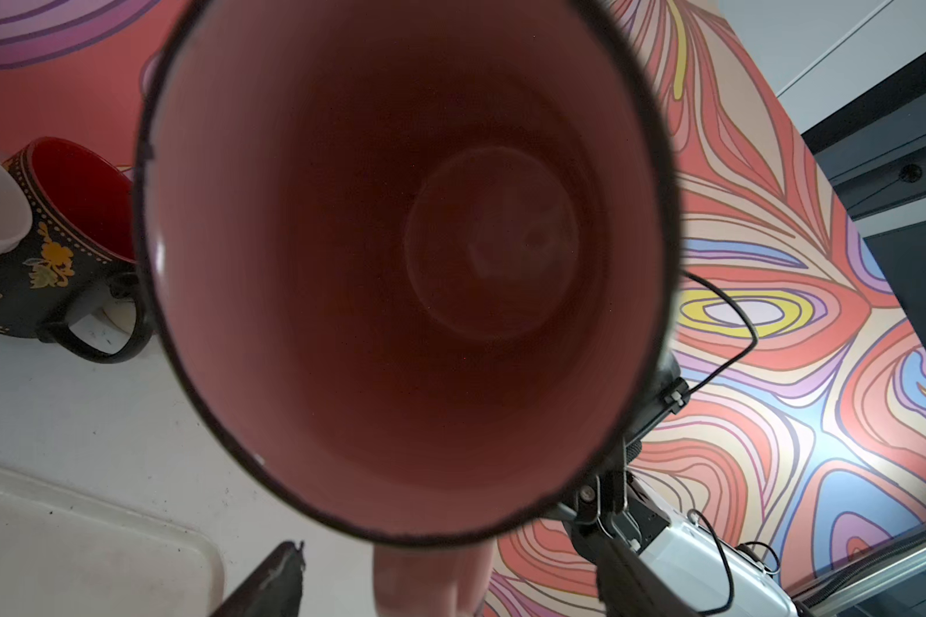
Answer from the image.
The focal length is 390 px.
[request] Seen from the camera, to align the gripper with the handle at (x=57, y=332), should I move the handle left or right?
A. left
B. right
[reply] B. right
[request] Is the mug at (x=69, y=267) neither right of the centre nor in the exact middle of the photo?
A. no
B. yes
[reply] B. yes
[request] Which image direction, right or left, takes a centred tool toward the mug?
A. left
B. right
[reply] A. left
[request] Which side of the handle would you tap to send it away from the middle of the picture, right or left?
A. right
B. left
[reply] A. right
